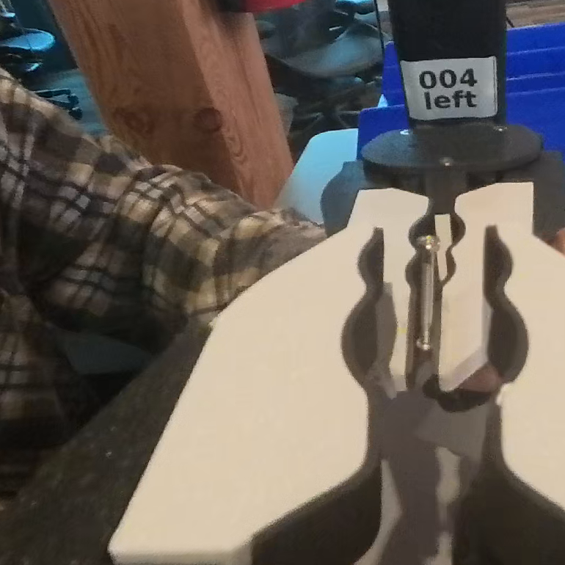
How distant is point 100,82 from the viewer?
812 millimetres

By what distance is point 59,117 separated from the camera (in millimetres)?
471

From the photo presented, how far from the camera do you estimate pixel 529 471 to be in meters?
0.066

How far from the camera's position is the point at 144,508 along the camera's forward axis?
0.073 m

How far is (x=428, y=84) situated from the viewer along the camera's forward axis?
0.238 metres
